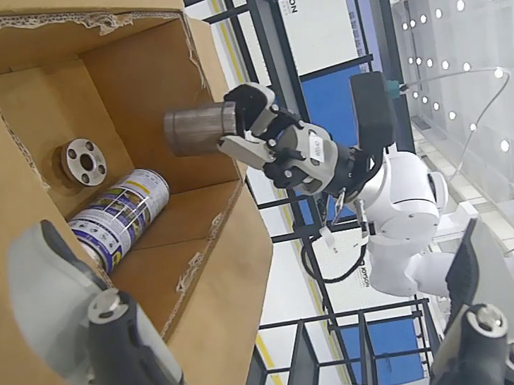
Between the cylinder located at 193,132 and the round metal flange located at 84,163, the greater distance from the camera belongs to the round metal flange.
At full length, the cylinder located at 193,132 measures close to 7 cm.
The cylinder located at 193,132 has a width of 5 cm.
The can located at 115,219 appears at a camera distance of 36 cm.
